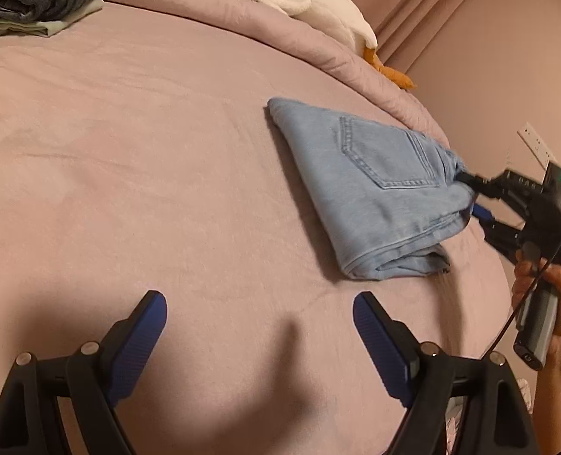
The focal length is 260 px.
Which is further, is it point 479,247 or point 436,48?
point 436,48

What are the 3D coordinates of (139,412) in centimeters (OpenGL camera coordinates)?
(-6.0, -8.2, -8.2)

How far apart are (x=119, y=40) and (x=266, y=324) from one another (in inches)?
14.14

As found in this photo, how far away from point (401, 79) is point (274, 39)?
58.8cm

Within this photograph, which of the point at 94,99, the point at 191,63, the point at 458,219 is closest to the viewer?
the point at 94,99

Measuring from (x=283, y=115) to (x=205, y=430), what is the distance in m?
0.27

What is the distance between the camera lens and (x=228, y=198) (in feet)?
0.58

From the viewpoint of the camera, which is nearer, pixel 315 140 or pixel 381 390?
pixel 381 390

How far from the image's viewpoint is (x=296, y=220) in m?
0.20

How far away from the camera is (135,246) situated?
0.407 feet

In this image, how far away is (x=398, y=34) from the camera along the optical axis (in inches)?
45.12

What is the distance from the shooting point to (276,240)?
0.18m

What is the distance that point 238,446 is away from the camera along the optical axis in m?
0.10

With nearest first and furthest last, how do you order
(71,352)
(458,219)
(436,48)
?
(71,352)
(458,219)
(436,48)

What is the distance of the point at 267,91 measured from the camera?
1.056ft

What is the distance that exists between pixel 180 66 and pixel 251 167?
17.1 cm

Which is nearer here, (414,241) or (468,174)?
(414,241)

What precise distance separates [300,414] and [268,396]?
0.077 ft

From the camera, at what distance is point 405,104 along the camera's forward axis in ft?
2.26

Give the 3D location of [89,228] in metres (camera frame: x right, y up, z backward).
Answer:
(-0.101, -0.001, -0.113)

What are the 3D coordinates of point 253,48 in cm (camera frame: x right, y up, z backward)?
(-4.6, 34.2, -41.6)

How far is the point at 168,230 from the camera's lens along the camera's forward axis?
0.461 feet

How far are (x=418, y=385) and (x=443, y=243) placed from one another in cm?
39.0
